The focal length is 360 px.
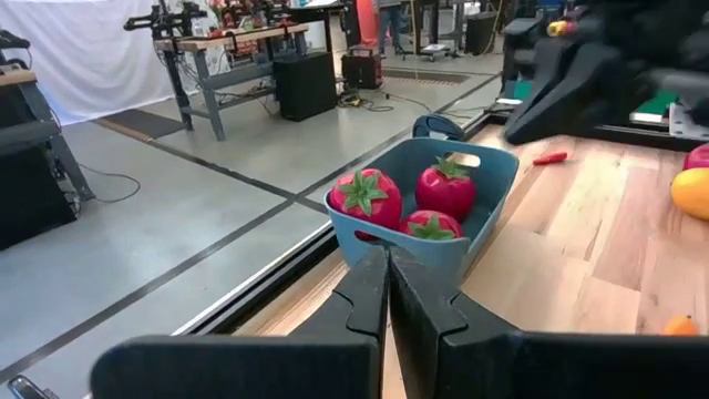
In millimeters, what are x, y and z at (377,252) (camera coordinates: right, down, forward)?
(6, 14, 99)

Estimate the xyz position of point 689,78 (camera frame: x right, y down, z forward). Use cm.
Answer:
(18.8, -7.0, 20.0)

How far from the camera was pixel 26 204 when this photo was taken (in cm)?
217.9

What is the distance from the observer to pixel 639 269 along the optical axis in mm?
343

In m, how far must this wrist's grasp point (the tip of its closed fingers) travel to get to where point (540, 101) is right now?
0.205

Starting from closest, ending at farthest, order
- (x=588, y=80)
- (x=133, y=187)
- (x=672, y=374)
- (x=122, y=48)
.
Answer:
(x=672, y=374)
(x=588, y=80)
(x=133, y=187)
(x=122, y=48)

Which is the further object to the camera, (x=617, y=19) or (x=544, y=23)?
(x=544, y=23)

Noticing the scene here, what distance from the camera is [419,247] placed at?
0.918ft

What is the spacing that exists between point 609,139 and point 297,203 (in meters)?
1.936

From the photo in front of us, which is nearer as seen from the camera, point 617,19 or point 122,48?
point 617,19

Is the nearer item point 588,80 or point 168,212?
point 588,80

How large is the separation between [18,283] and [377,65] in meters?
3.999

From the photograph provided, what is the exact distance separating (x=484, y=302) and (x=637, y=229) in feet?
0.718

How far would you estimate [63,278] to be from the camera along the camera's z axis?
1836 millimetres

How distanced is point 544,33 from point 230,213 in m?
2.239

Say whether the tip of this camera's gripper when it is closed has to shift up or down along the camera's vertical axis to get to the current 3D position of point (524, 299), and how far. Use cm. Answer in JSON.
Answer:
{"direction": "down", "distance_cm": 6.9}

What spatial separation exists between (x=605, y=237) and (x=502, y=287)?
5.93 inches

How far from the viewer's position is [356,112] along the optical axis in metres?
3.901

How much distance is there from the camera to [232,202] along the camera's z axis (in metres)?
2.435

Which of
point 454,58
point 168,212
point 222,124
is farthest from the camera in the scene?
point 454,58

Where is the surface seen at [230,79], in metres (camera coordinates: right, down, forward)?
(-1.258, -1.233, 3.575)

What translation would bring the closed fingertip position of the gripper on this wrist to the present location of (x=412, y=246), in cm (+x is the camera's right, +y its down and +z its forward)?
(3.4, 1.6, 17.3)

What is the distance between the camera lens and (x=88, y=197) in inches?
102.92

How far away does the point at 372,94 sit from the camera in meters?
4.491

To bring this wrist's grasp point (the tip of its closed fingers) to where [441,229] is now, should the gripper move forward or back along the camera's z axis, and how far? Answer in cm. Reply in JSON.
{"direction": "forward", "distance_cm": 20.0}

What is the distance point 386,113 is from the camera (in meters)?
3.782

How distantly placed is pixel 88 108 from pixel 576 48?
5353 millimetres
